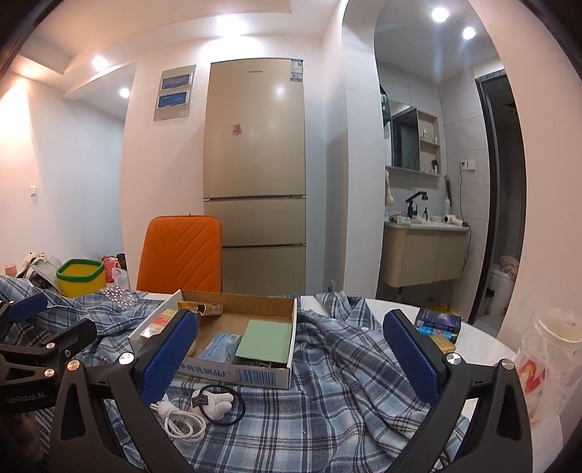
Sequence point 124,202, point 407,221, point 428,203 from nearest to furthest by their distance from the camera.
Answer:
point 407,221 → point 124,202 → point 428,203

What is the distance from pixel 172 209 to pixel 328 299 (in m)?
1.486

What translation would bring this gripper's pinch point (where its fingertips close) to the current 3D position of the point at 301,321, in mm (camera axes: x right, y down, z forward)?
(17, 98, 251)

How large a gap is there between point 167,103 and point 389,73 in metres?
1.952

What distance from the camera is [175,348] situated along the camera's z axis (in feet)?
0.263

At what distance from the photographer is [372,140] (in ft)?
3.766

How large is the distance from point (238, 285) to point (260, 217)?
0.379 meters

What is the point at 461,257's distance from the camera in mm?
1370

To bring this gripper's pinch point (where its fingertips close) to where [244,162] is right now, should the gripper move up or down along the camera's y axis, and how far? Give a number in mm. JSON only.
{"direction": "up", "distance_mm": 447}

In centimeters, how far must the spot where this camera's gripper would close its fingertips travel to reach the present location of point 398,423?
18.0

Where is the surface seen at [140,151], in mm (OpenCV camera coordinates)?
(-1212, -757, 1380)

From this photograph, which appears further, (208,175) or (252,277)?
(252,277)

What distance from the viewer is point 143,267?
70.8cm

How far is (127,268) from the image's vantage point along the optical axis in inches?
61.89

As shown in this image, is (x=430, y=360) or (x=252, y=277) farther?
(x=252, y=277)

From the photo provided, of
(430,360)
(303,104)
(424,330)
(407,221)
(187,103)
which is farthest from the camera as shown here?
(187,103)

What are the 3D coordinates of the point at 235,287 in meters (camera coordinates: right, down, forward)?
(-0.294, 0.228, 1.158)

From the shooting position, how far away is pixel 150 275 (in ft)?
2.308

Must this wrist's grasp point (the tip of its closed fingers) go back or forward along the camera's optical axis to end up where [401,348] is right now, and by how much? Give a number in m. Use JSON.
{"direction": "back", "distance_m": 0.046}

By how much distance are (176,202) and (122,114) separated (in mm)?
2441

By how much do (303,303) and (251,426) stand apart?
1.076 feet

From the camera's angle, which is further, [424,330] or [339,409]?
[424,330]

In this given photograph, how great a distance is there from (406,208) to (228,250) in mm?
1456

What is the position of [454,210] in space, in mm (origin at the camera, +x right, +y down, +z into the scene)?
(1497, -322, 1628)

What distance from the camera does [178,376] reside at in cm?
23.8

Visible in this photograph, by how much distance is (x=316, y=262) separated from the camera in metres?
1.745

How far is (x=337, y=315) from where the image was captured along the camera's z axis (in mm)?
421
